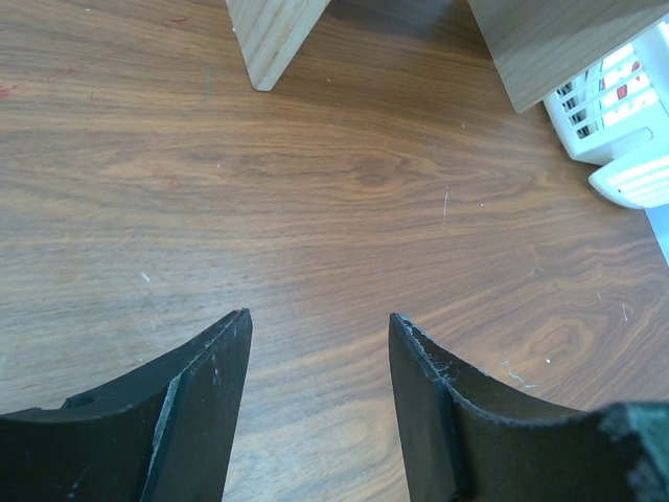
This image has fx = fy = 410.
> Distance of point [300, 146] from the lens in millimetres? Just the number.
325
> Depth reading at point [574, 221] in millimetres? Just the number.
542
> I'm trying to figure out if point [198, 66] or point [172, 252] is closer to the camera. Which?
point [172, 252]
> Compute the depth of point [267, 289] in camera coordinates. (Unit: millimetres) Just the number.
272
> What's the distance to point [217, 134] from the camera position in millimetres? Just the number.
288
